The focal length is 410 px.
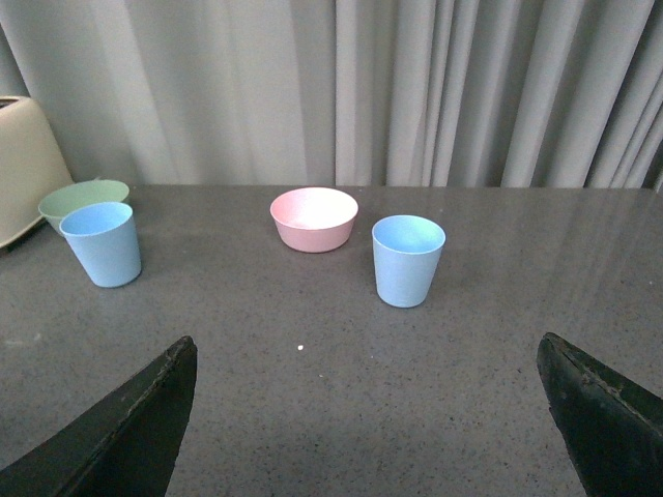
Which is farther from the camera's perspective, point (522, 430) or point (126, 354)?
point (126, 354)

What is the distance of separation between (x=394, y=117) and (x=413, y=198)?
0.451 ft

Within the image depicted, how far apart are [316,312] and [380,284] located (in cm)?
7.8

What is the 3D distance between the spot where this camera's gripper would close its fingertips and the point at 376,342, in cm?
32.9

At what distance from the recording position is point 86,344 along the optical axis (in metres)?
0.419

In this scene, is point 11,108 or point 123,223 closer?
point 123,223

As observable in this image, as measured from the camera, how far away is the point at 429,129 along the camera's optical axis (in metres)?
0.679

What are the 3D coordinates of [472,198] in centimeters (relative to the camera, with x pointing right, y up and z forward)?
(24.0, 9.4, 70.2)

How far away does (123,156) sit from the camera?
73.6cm

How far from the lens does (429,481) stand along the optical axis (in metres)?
0.303

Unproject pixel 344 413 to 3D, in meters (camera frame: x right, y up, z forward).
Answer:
(0.011, -0.137, 0.351)

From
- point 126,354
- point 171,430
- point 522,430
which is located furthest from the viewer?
point 126,354

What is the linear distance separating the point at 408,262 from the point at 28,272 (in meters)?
0.477

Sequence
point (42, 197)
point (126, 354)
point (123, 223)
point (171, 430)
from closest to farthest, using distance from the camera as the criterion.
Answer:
1. point (171, 430)
2. point (126, 354)
3. point (123, 223)
4. point (42, 197)

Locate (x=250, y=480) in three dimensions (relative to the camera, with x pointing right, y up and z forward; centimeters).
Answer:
(-6.0, -16.9, 30.3)

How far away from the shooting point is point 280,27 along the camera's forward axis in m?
0.598

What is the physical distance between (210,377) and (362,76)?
1.608ft

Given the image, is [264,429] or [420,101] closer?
[264,429]

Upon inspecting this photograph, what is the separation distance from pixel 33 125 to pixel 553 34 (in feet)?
2.568

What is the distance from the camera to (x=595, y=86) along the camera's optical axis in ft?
2.077

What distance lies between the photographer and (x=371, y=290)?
1.613ft

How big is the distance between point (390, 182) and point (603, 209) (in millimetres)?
351

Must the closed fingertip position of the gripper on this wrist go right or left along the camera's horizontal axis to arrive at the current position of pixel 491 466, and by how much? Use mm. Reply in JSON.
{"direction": "right", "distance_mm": 114}

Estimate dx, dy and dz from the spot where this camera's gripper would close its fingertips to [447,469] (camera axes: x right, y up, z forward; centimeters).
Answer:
(7.9, -14.2, 21.0)

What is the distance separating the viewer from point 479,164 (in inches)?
28.86

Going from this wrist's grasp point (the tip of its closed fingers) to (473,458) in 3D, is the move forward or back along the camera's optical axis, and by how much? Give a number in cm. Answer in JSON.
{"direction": "forward", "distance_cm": 21.8}

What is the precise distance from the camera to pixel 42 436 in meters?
0.334
